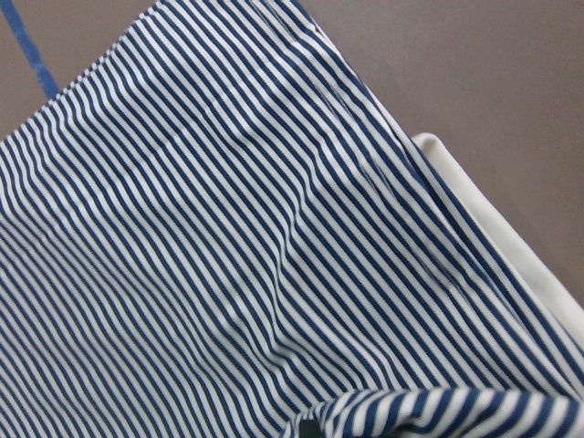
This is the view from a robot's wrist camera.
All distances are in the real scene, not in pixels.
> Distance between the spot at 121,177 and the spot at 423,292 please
187mm
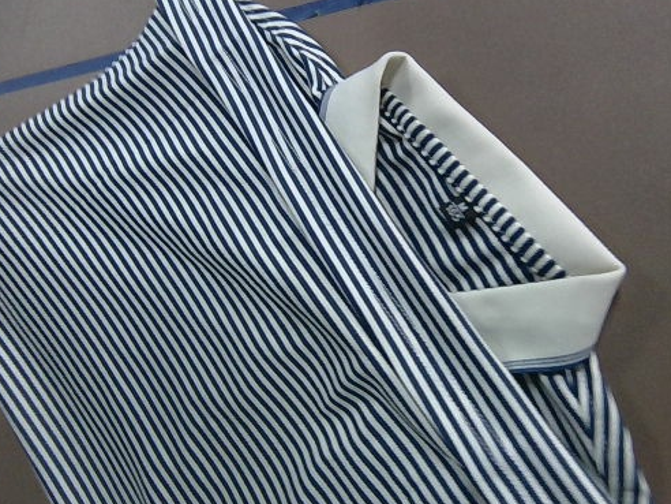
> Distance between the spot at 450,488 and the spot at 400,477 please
25mm
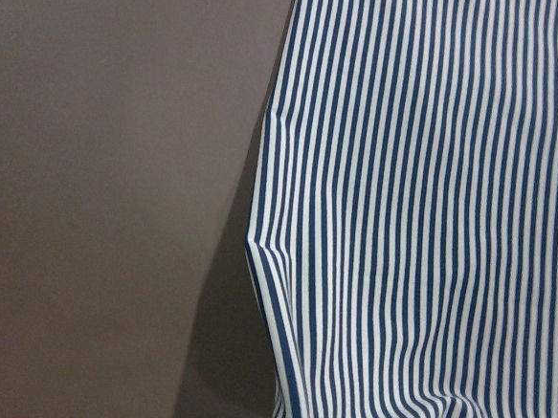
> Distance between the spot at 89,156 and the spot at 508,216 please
239mm
